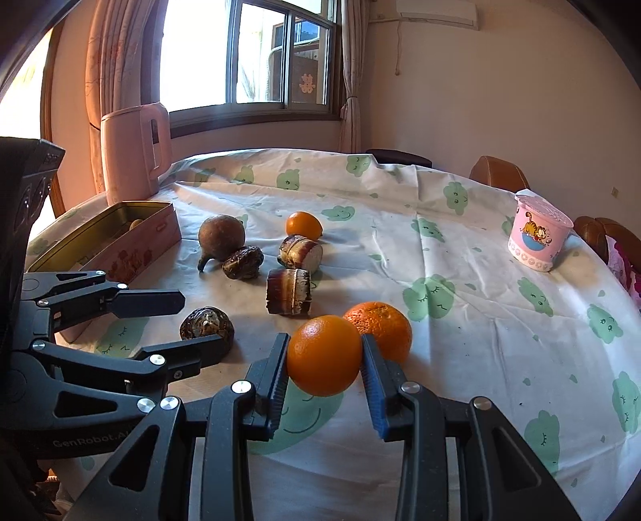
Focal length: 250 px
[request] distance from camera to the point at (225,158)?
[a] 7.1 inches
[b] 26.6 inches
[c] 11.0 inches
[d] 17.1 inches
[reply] [d] 17.1 inches
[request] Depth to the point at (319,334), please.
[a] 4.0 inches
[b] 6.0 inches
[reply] [a] 4.0 inches
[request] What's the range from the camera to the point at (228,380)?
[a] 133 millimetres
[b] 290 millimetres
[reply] [a] 133 millimetres
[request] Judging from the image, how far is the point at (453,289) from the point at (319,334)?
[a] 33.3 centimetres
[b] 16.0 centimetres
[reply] [b] 16.0 centimetres
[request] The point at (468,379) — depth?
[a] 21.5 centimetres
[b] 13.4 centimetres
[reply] [b] 13.4 centimetres
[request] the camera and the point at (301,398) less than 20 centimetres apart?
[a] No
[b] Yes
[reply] [b] Yes
